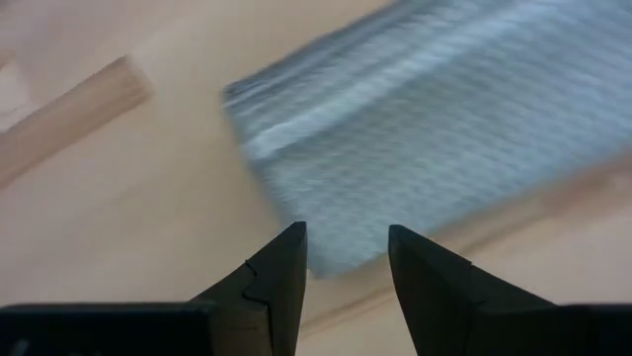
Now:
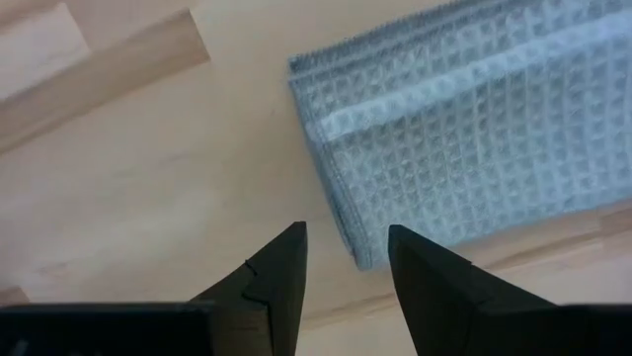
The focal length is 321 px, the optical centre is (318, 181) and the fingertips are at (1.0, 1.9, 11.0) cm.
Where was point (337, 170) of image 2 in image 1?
[274, 184]
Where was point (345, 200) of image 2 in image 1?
[289, 215]
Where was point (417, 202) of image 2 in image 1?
[361, 205]
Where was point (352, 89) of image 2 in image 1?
[283, 107]
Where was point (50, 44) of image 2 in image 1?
out of view
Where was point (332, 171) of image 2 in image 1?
[270, 186]
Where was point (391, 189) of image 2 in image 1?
[331, 196]
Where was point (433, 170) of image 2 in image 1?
[369, 172]
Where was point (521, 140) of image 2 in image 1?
[446, 134]
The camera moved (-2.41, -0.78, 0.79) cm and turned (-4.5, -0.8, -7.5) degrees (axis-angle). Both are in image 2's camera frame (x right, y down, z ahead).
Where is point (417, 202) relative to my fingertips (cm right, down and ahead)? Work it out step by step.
In image 1: (361, 205)
Lens distortion: small
With the camera's turn undone = (361, 205) rotated by (4.5, 0.8, 7.5) degrees = (364, 186)
Shift in x = 364 - 417 = -53 px
Pixels from centre = 364 - 318 = 46 px
Depth = (focal length × move right - pixels from centre × move ahead) / shift = (321 × (-2.41) - 46 × 0.79) / (-53) = (-773.61 - 36.34) / (-53) = -809.95 / (-53) = 15.3 cm
Right of the camera = (x - centre x) × depth / focal length = (417 - 318) × 15.3 / 321 = 4.7 cm
Down from the camera = (y - centre y) × depth / focal length = (202 - 181) × 15.3 / 321 = 1.0 cm
From the fingertips = (right, down, depth) - fingertips = (4.7, 1.0, 15.3) - (1.0, 1.9, 11.0) = (3.7, -0.9, 4.3) cm
Between the fingers? no
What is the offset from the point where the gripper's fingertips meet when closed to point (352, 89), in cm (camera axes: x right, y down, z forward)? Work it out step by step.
In image 1: (283, 107)
Lens distortion: small
With the camera's turn undone = (283, 107) rotated by (4.5, 0.8, 7.5) degrees = (299, 76)
Shift in x = 299 - 352 = -53 px
Pixels from centre = 299 - 318 = -19 px
Depth = (focal length × move right - pixels from centre × move ahead) / shift = (321 × (-2.41) - (-19) × 0.79) / (-53) = (-773.61 - (-15.01)) / (-53) = -758.6 / (-53) = 14.3 cm
Right of the camera = (x - centre x) × depth / focal length = (352 - 318) × 14.3 / 321 = 1.5 cm
Down from the camera = (y - centre y) × depth / focal length = (89 - 181) × 14.3 / 321 = -4.1 cm
From the fingertips = (right, down, depth) - fingertips = (1.5, -4.1, 14.3) - (1.0, 1.9, 11.0) = (0.5, -6.0, 3.3) cm
Between the fingers? no
